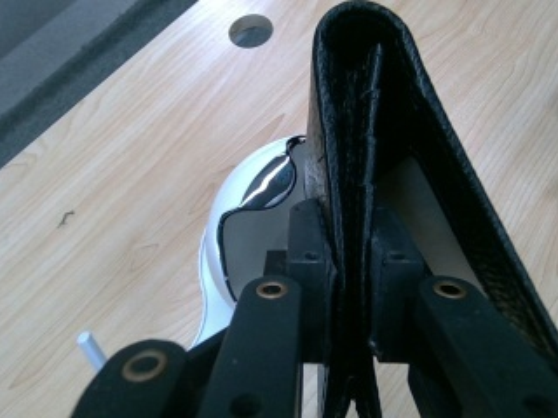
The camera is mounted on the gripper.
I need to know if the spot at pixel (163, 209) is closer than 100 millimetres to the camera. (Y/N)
N.

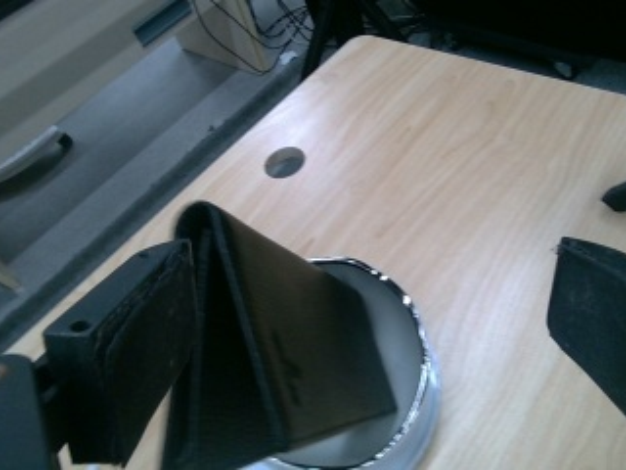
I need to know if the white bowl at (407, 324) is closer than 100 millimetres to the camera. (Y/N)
N.

